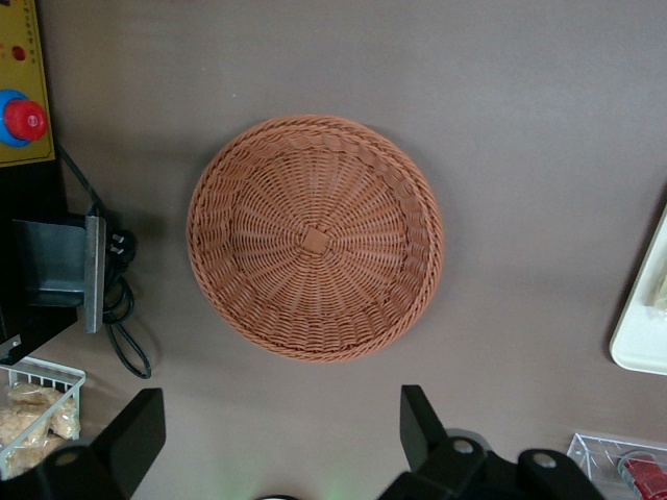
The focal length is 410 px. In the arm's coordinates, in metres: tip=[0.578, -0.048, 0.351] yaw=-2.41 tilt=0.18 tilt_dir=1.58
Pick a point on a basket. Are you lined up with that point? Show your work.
Basket: pixel (316, 242)
Going straight down, the gripper lands at: (357, 216)
Gap right in the image ≈ -0.051 m
Gap up in the image ≈ -0.034 m
Image right, in the arm's axes = (cos(yaw), sin(yaw)) = (cos(-2.41), sin(-2.41)) = (-0.744, -0.668)
Image up, in the arm's axes = (-sin(yaw), cos(yaw)) = (0.668, -0.744)
Move = gap right · image right + gap up · image up = -0.051 · (-0.744, -0.668) + (-0.034) · (0.668, -0.744) = (0.015, 0.059) m
New position = tip + move = (0.578, -0.048) + (0.015, 0.059) = (0.593, 0.011) m
Length of the move = √(0.015² + 0.059²) = 0.061 m
Lined up (within 0.02 m)? 0.061 ≥ 0.02, so no
